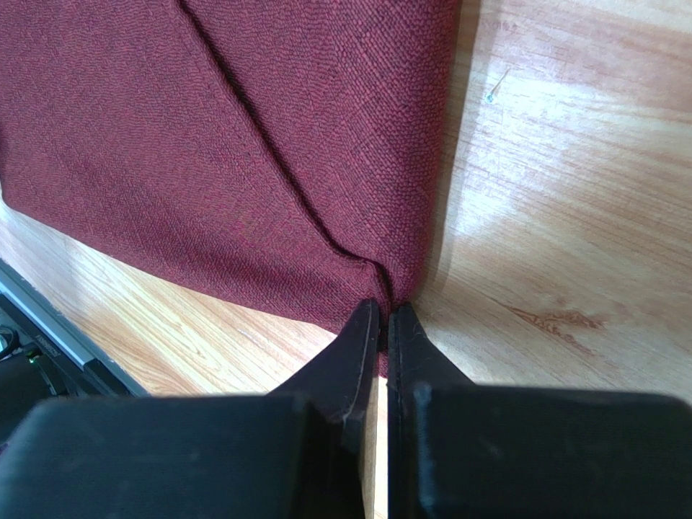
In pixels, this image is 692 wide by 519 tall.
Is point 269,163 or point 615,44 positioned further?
point 269,163

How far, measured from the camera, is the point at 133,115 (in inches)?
7.74

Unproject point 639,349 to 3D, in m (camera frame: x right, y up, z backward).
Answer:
(0.072, -0.022, -0.107)

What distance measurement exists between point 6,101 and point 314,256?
21.0 centimetres

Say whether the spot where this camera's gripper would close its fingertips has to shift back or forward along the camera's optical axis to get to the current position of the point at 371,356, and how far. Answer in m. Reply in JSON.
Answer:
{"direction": "back", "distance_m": 0.050}

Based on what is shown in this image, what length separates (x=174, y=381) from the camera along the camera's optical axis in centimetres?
29.2

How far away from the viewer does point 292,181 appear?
0.508 ft

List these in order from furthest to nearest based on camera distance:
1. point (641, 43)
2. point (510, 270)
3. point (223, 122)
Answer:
1. point (223, 122)
2. point (510, 270)
3. point (641, 43)

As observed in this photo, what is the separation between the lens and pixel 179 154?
0.613 feet

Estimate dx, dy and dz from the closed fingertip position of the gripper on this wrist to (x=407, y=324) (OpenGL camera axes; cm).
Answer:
(0.4, 0.0, 3.3)

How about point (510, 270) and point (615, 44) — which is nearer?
point (615, 44)

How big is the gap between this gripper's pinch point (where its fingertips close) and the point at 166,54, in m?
0.120

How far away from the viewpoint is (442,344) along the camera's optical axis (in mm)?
147

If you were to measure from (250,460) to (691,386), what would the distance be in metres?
0.114

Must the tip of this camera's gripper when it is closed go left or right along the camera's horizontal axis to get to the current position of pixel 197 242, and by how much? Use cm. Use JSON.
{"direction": "left", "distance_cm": 7.2}

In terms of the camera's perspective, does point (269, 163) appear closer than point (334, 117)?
No

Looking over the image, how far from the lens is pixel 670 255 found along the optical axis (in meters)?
0.096

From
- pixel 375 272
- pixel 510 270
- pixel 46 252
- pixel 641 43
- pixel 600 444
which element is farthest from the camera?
pixel 46 252

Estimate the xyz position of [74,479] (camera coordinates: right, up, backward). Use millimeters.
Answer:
(-18, -15, -32)

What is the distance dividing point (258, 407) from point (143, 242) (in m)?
0.204

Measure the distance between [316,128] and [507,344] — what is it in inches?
3.34

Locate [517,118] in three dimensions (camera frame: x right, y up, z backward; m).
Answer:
(0.041, 0.033, -0.106)

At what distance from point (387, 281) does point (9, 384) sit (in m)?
0.380

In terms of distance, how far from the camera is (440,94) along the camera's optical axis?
0.113 meters

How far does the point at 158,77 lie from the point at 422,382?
0.156 metres

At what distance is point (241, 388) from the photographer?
242 millimetres

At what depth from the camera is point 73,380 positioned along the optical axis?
1.282 feet
